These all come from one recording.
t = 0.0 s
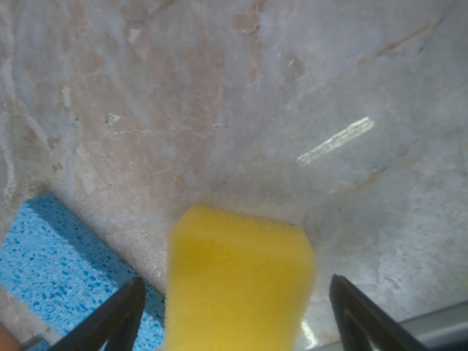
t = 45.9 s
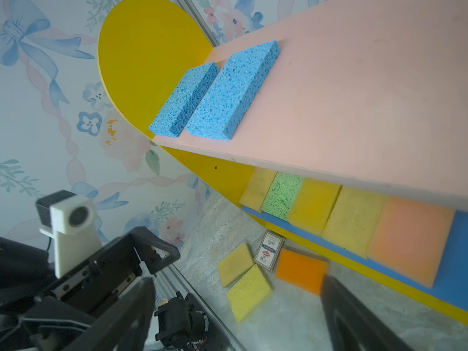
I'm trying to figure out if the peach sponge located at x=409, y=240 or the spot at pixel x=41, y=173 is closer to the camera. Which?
peach sponge located at x=409, y=240
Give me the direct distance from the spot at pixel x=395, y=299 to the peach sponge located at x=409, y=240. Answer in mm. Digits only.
184
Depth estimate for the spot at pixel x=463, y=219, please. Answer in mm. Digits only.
260
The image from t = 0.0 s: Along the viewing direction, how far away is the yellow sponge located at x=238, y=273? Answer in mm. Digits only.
90
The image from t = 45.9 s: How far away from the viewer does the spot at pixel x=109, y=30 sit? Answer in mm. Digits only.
262
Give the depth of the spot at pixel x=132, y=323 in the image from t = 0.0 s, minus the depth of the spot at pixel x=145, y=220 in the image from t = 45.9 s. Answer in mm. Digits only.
-626
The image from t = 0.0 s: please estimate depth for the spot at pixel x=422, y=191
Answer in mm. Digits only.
92
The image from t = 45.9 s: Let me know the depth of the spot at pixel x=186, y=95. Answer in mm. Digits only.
283
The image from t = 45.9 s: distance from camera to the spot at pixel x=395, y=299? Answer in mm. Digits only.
362
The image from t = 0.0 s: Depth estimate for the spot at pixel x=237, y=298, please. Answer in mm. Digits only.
93
